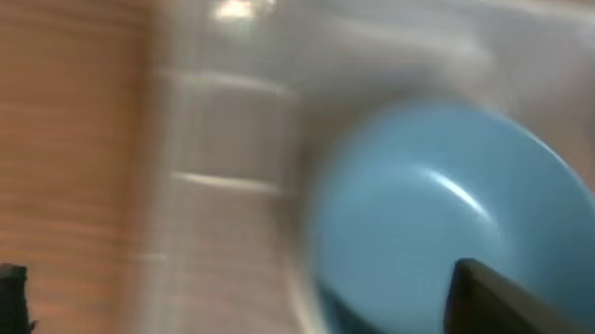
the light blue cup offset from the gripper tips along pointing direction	8.7 in
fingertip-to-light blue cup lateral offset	5.4 in right
